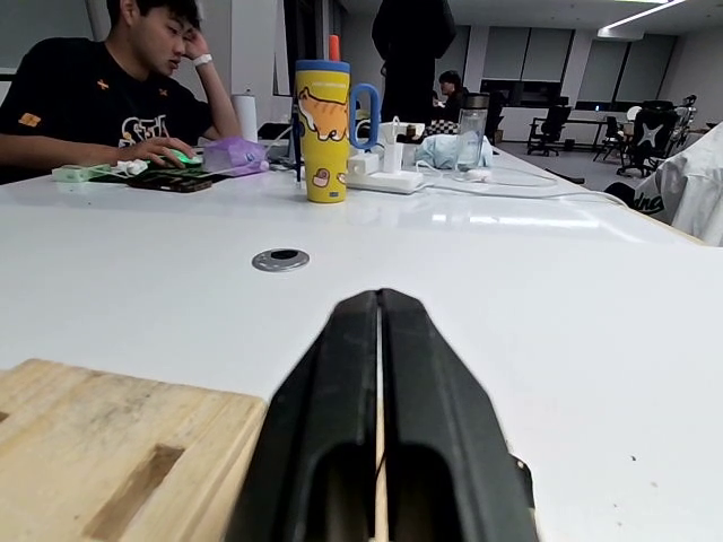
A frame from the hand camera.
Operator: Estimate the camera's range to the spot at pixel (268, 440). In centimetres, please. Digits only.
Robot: 5.8
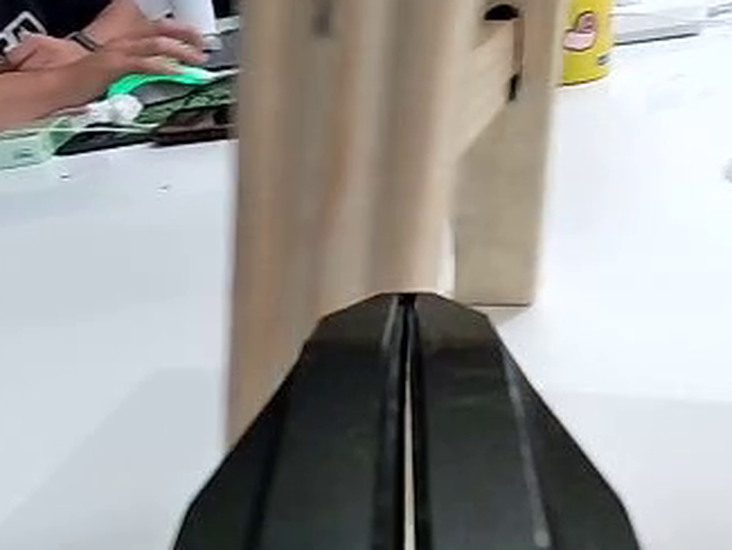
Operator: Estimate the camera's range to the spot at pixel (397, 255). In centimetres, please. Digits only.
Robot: 11.5
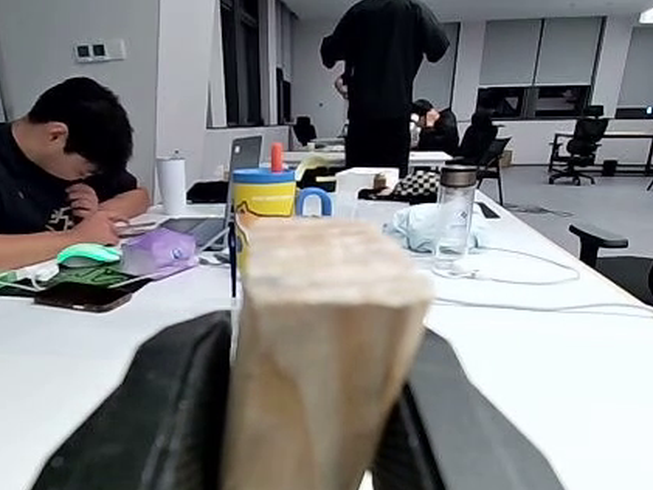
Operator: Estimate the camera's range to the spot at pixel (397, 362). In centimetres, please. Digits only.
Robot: 6.5
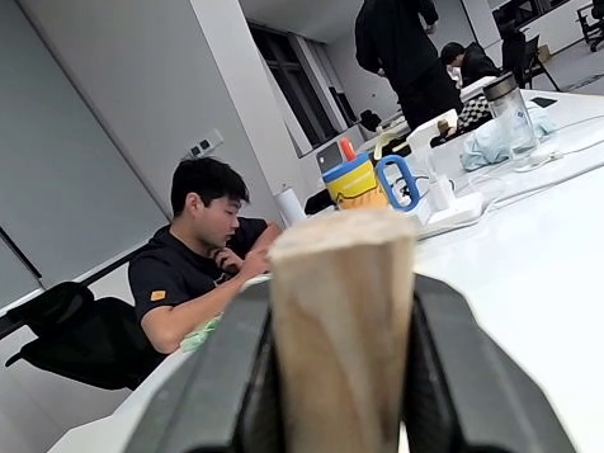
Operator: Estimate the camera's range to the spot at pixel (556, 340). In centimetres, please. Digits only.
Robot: 31.8
